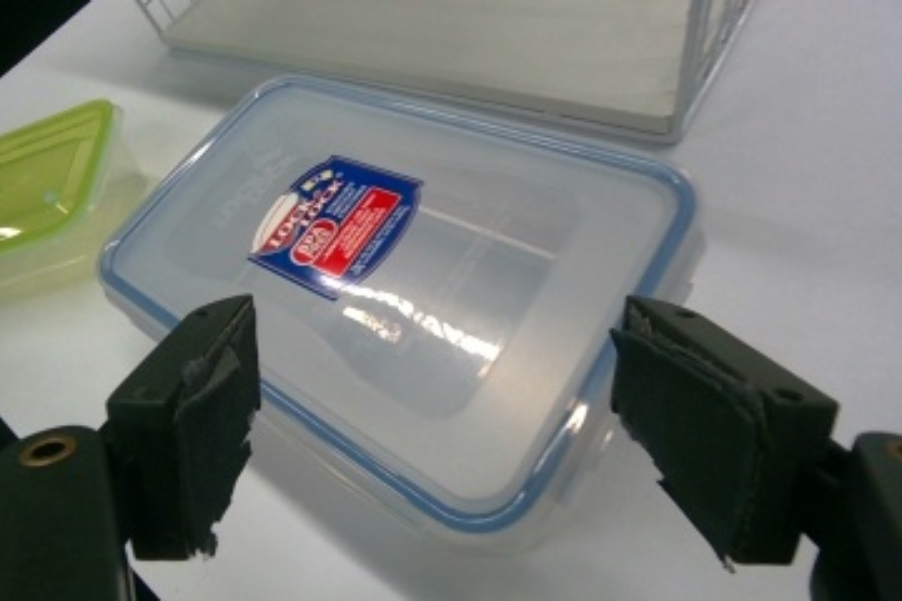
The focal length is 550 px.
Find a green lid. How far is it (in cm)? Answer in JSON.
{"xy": [1, 194], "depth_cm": 31.5}
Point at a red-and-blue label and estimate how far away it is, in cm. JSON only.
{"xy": [334, 226], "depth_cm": 18.1}
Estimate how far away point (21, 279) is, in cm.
33.7
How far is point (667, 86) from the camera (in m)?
0.245
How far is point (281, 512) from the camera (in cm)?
21.1
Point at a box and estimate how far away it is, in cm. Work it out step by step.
Location: (437, 239)
Edges: (288, 434), (508, 126)
Size in pixels = sqrt((508 - 288)**2 + (434 - 126)**2) = 379 px
True size ~ 12.1 cm
Distance from the camera = focal length * true size / size in pixels = 550 * 12.1 / 379 = 17.6 cm
